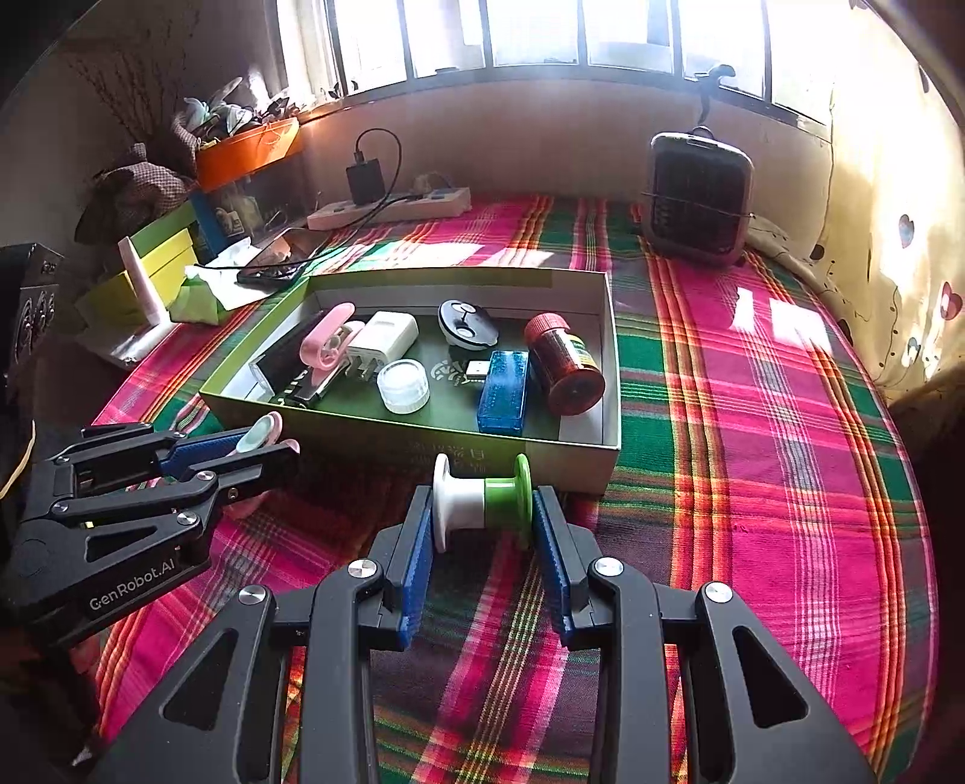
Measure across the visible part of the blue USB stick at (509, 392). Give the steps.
Physical span ≈ 2.2 cm
Opposite edges: (482, 390), (525, 394)
Span in the image = √((525 − 482)² + (394 − 390)²) = 43 px
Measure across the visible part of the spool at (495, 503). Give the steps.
Physical span ≈ 3.0 cm
Opposite edges: (433, 503), (532, 503)
Span in the image = 532 − 433 = 99 px
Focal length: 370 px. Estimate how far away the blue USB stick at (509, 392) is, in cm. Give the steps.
Depth = focal length × physical span / span in the image = 370 × 2.2 / 43 = 18.9 cm
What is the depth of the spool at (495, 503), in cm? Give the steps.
Depth = focal length × physical span / span in the image = 370 × 3.0 / 99 = 11.2 cm
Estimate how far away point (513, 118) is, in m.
0.435
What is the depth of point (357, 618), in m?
0.064
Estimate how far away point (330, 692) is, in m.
0.044
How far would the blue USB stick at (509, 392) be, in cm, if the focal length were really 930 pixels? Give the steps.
Depth = focal length × physical span / span in the image = 930 × 2.2 / 43 = 47.6 cm
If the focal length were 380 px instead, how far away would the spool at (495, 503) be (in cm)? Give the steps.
Depth = focal length × physical span / span in the image = 380 × 3.0 / 99 = 11.5 cm
